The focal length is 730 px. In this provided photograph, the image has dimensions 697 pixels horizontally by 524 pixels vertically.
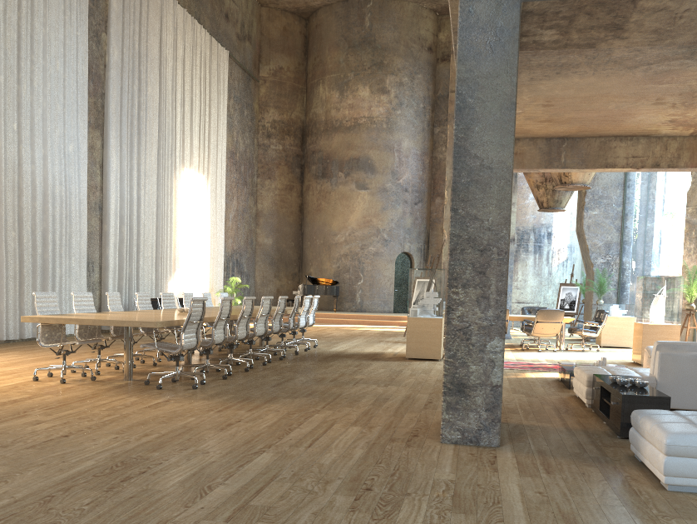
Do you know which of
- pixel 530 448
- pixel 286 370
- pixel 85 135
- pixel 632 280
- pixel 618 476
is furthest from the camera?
pixel 632 280

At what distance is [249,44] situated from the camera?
27109mm

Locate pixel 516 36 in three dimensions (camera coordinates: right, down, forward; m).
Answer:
(1.22, -1.62, 5.57)

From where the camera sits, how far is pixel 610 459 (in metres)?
5.17

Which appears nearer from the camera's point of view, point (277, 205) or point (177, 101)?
point (177, 101)

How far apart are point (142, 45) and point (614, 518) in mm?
17078

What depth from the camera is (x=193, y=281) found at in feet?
70.3

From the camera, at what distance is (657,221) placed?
91.9 feet

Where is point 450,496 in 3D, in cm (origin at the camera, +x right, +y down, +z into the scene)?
(58, 133, 406)

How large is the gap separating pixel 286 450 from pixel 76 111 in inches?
482

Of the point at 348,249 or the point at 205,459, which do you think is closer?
the point at 205,459

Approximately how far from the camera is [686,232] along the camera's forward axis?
16.8m

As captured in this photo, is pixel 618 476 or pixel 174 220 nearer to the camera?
pixel 618 476

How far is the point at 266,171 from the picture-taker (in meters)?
28.3

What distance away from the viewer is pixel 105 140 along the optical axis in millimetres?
16620

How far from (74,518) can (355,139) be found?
80.8 ft

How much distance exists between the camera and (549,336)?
49.7 ft

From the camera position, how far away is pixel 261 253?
28113mm

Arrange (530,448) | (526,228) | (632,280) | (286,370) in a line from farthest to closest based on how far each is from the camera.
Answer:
1. (632,280)
2. (526,228)
3. (286,370)
4. (530,448)

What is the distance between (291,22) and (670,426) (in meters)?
26.7

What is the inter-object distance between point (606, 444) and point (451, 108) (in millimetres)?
15599

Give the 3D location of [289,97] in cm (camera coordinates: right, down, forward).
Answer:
(-230, -622, 2886)

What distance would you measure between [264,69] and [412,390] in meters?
22.0
